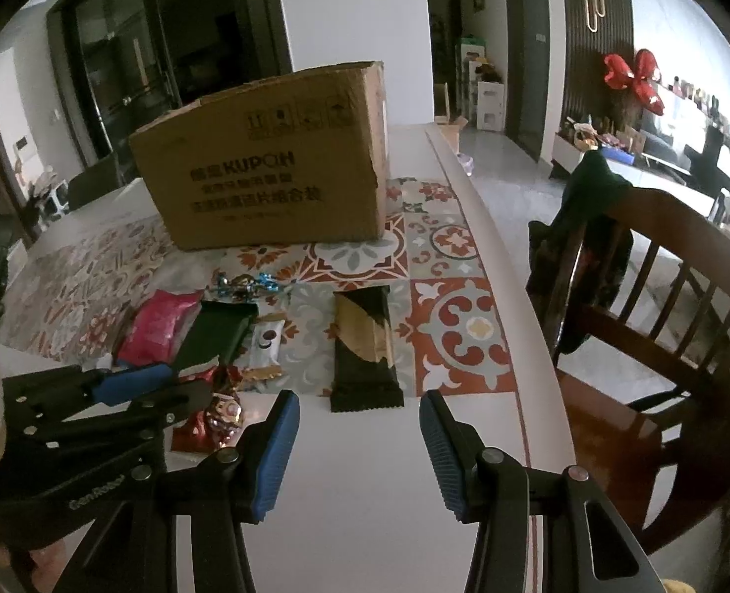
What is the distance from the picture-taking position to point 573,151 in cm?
153.4

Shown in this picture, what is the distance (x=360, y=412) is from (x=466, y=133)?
3408 mm

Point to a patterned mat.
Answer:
[453, 315]

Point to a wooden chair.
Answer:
(645,343)

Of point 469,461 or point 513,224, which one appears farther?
point 513,224

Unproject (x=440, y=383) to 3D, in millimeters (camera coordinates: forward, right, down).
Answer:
(172, 45, 51)

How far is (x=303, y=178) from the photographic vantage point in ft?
0.746

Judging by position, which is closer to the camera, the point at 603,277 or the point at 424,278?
the point at 424,278

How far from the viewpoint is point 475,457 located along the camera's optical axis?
0.243ft

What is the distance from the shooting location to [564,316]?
239 mm

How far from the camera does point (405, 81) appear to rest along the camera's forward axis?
1087 mm

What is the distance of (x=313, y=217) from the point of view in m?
0.257

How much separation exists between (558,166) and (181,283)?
8.205 feet

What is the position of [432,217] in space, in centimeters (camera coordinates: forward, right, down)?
(29.6, 6.8, -8.0)

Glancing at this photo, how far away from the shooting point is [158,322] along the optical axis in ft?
0.670

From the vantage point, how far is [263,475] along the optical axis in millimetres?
69

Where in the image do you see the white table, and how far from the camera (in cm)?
[355, 494], 13.2 cm

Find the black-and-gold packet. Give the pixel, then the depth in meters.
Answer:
(364,350), 0.179 meters

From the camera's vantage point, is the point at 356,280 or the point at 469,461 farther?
the point at 356,280

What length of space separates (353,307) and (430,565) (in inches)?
6.43
